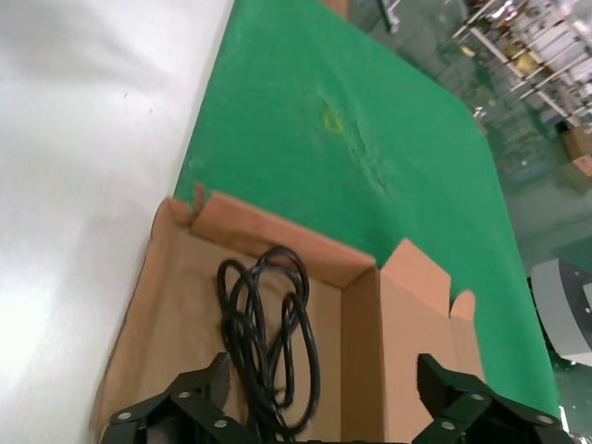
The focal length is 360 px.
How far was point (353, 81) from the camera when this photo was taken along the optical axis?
1.915 feet

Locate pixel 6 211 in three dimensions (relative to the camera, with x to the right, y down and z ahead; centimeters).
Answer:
(-20.8, -0.9, 25.5)

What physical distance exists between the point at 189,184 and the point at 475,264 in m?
0.441

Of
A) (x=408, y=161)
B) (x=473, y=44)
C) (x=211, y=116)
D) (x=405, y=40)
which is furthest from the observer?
(x=473, y=44)

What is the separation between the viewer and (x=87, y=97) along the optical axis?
328mm

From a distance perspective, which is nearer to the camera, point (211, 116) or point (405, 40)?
point (211, 116)

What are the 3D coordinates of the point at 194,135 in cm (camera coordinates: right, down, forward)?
(-10.5, -9.0, 36.7)

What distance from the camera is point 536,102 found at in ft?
14.019

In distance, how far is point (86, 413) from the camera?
0.754 feet

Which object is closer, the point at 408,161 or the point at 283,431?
the point at 283,431

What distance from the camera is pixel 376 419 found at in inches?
11.47

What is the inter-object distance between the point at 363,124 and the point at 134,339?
0.431 metres

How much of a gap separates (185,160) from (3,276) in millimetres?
173

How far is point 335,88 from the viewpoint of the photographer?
1.785 ft

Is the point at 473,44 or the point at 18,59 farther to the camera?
the point at 473,44

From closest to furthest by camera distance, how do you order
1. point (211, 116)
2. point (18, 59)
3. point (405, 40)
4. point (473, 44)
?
point (18, 59), point (211, 116), point (405, 40), point (473, 44)

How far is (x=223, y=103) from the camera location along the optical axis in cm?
40.7

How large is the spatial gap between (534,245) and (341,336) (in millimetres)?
2794

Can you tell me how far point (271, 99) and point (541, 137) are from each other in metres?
4.298

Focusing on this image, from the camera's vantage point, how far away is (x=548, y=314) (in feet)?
6.091

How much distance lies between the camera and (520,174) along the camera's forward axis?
10.053ft

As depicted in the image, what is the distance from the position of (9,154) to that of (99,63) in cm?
13.3

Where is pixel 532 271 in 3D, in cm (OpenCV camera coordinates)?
(131.1, 26.5, 200.8)
